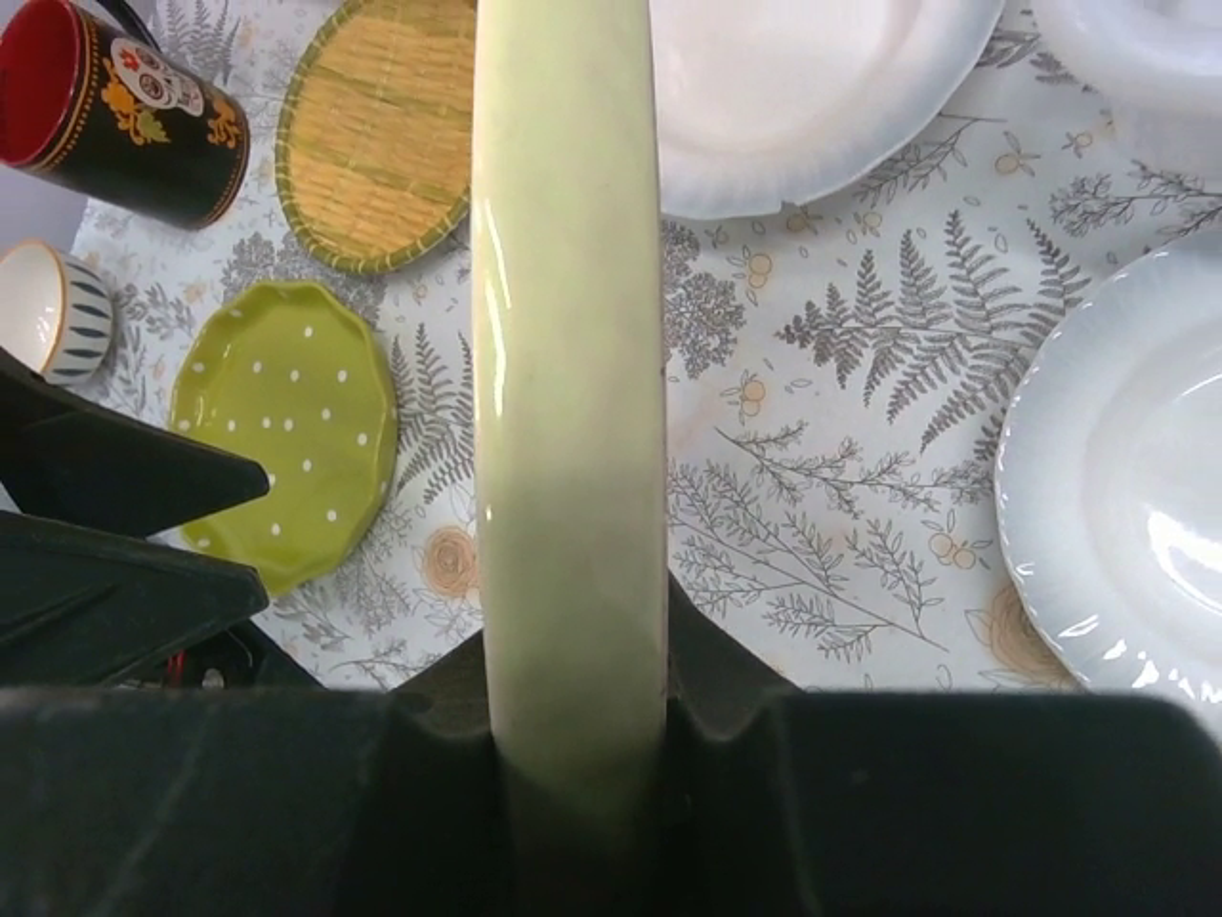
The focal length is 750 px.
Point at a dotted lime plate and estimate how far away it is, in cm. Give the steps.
Location: (281, 386)
Edges: (267, 284), (303, 582)
Size in the image = √((303 - 267)² + (582 - 284)²) = 300 px
Actual size ≈ 18.9 cm
Distance from the camera = focal length × actual size / size in the image = 750 × 18.9 / 300 = 47.2 cm
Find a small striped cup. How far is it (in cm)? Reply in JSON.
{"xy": [58, 314], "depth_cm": 52.0}
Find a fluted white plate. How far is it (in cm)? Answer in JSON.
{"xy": [1110, 457], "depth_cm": 26.9}
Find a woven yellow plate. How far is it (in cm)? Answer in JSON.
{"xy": [375, 123], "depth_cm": 45.5}
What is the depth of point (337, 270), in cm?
44.5
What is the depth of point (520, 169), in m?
0.065
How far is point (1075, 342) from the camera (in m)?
0.262
